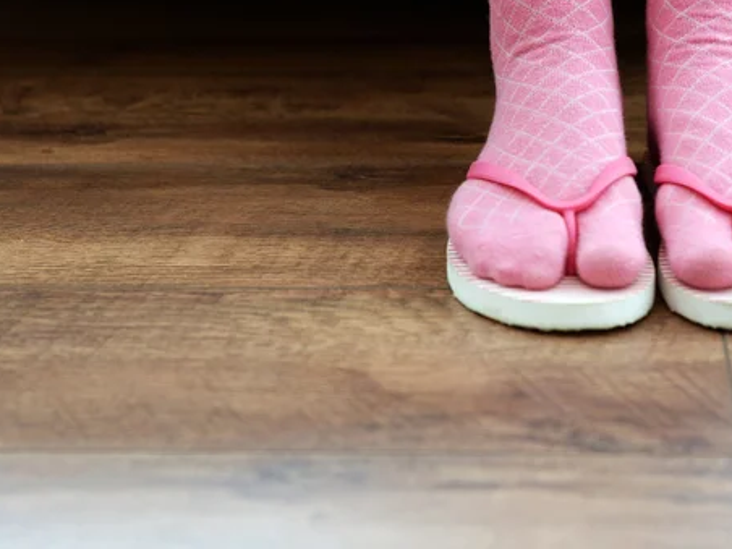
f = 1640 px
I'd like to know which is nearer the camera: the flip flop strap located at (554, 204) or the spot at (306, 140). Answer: The flip flop strap located at (554, 204).
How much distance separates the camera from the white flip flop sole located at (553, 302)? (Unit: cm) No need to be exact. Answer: Roughly 77 cm.
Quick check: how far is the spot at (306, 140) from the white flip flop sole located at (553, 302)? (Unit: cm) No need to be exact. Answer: ~32 cm
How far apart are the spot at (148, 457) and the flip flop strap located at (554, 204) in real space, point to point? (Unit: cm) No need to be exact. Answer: 24 cm
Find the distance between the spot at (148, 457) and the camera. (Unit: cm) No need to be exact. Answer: About 70 cm.
